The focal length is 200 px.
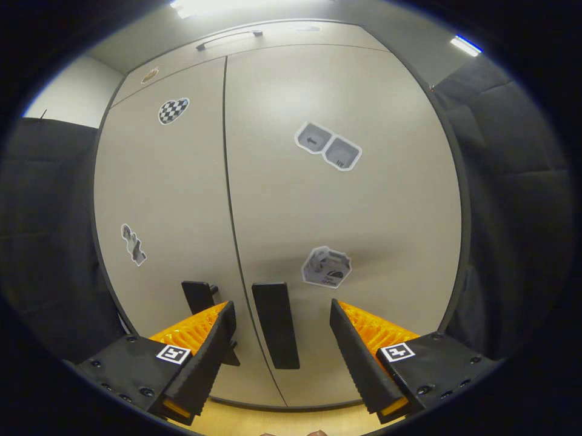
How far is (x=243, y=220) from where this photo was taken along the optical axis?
7.11 inches

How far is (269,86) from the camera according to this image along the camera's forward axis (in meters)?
0.172

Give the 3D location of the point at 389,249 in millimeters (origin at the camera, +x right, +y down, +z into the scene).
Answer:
(96, 34, 170)

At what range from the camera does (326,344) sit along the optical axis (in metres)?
0.180

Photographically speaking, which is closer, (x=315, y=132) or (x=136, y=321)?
(x=315, y=132)

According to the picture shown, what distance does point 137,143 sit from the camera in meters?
0.190

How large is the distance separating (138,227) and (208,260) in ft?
0.375

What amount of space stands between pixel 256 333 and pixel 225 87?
332mm

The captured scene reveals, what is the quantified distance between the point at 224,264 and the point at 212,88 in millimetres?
239

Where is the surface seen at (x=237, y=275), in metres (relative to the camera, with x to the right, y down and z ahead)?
(-0.053, 0.065, 0.184)

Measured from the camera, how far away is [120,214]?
19.6 cm

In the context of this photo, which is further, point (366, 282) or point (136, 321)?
point (136, 321)

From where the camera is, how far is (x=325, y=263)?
6.94 inches

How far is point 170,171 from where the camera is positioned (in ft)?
0.609

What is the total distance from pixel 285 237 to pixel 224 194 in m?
0.076

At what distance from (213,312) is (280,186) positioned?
13.3 cm

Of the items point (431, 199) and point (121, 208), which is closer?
point (431, 199)

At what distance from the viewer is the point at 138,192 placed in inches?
7.52

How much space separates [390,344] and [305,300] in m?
0.115

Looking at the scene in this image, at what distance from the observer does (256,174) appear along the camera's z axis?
0.178m

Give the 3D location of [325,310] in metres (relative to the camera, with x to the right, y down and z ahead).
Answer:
(0.037, 0.108, 0.178)
